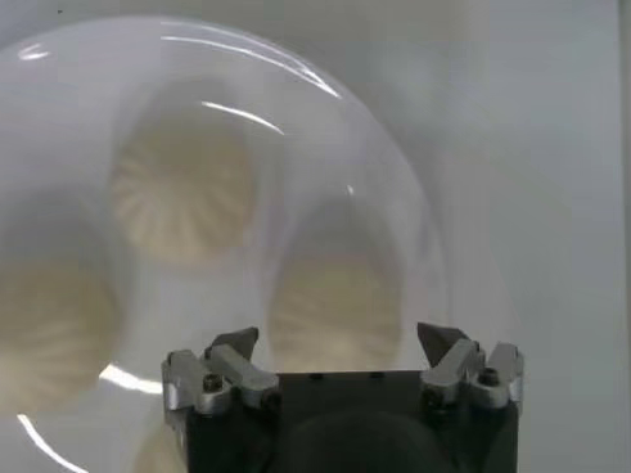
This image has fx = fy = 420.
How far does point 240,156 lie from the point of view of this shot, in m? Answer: 0.256
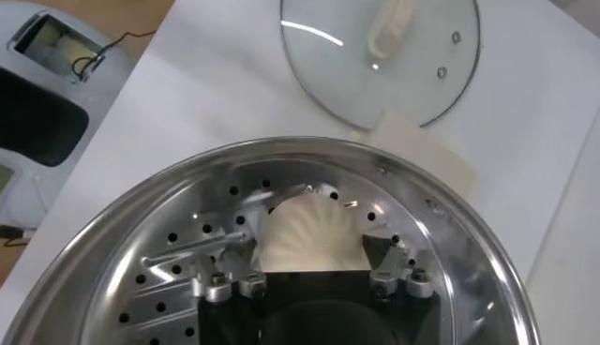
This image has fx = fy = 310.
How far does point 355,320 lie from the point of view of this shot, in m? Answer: 0.128
